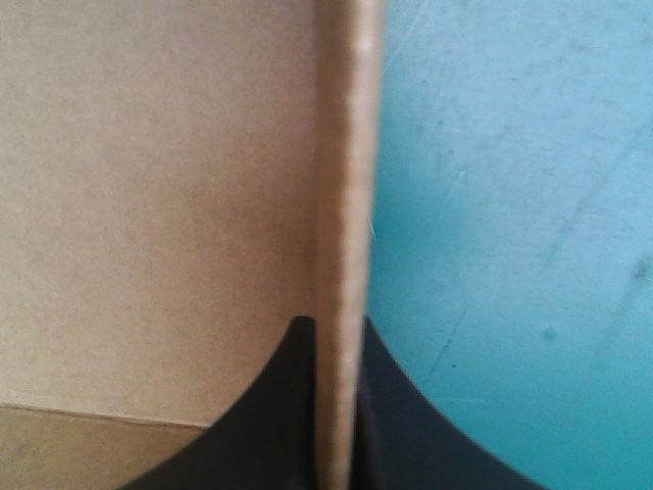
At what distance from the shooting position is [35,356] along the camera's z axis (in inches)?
7.82

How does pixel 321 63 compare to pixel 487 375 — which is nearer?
pixel 321 63

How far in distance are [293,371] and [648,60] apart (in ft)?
0.49

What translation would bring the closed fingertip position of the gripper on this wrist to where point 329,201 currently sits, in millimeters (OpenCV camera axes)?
(0, -39, 50)

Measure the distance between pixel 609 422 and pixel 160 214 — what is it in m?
0.18

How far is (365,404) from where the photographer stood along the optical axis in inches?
3.20

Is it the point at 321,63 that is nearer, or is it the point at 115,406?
the point at 321,63

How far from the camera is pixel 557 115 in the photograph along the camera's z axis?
16.6 centimetres

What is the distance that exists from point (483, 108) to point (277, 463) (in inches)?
5.38

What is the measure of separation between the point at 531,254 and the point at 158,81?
141 millimetres

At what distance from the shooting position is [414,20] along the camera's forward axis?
6.36 inches

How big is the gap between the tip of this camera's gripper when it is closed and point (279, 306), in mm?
63

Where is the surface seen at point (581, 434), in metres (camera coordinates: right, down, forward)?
(0.098, 0.082, 0.195)

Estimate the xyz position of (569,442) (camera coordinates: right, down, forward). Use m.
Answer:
(0.094, 0.085, 0.196)

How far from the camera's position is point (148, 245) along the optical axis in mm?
184

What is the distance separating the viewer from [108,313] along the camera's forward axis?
0.631 feet

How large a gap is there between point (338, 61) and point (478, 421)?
0.474 ft

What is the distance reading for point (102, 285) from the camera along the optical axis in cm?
19.0

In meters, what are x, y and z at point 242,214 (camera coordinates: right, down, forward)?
(-0.029, -0.002, 0.176)

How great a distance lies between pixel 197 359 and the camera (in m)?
0.19

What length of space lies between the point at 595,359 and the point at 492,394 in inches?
1.55

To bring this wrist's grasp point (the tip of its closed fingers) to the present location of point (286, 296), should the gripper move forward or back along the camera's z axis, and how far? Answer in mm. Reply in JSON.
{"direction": "forward", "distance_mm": 59}

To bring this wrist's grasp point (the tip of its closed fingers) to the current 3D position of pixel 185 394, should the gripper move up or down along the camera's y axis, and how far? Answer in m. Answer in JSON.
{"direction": "down", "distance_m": 0.034}

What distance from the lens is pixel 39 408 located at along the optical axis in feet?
0.67
